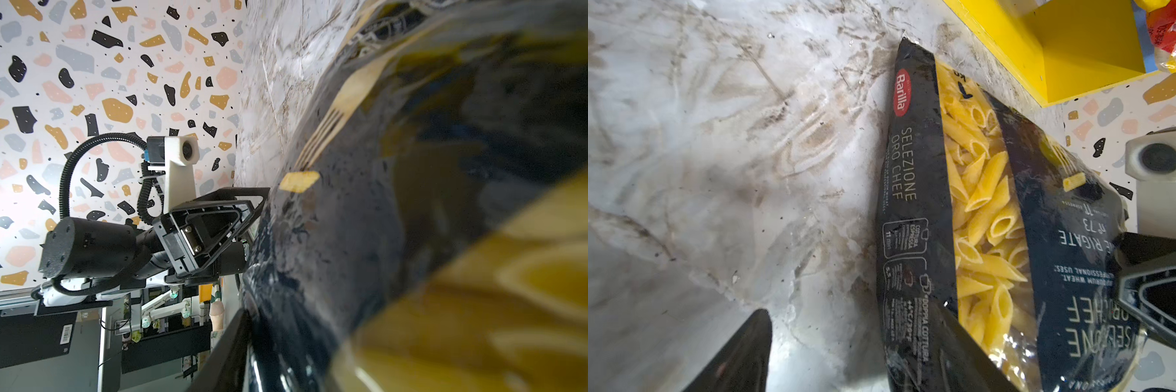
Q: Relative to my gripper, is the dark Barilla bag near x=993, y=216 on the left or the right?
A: right
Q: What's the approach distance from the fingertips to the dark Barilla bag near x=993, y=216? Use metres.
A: ~0.059 meters
